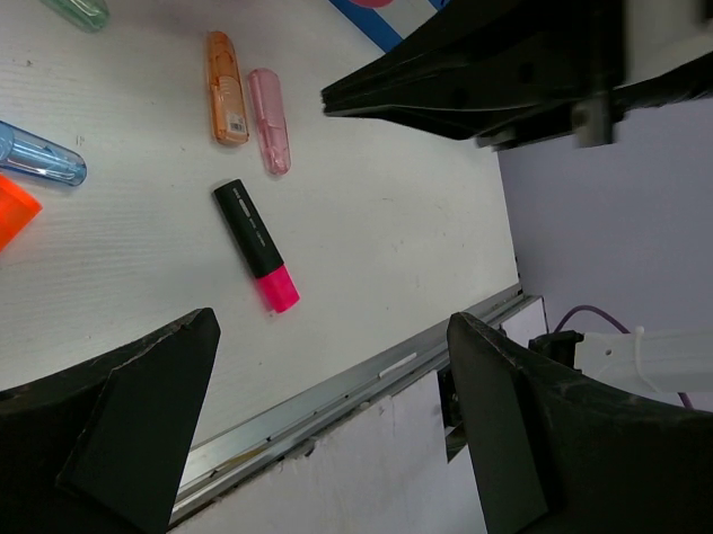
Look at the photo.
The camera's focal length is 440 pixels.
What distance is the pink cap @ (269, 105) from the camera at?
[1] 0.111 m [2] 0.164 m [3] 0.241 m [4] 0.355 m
4

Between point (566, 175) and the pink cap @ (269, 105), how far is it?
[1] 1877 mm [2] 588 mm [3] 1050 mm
2

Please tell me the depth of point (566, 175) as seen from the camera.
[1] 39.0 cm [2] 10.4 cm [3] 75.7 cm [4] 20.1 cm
3

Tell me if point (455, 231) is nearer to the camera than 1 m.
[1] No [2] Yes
2

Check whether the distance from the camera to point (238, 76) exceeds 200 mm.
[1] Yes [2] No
1

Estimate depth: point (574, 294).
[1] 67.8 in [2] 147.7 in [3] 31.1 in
3

